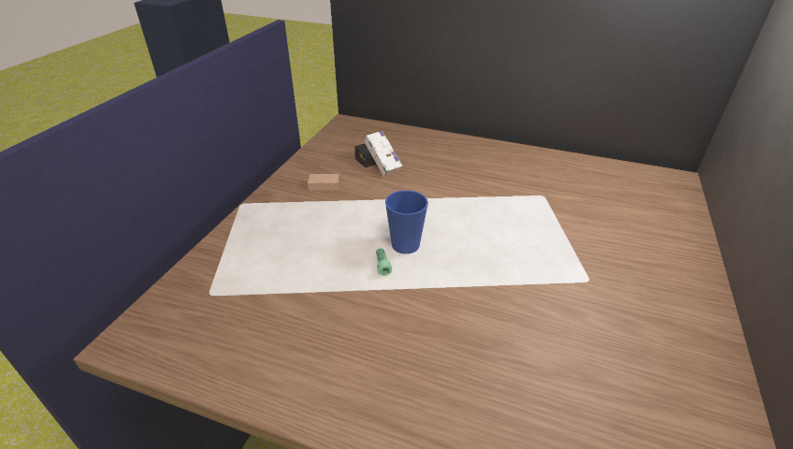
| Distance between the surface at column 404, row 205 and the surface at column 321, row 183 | 239 mm |
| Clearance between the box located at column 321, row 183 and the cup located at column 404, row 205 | 204 mm |
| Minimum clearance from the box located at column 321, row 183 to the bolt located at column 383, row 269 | 236 mm |
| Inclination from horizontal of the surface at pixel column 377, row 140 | 32° |
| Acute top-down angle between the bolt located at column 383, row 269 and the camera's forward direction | 12° |
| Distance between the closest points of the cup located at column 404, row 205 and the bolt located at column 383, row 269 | 23 mm |
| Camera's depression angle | 38° |
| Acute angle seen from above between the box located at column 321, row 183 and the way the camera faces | 89° |
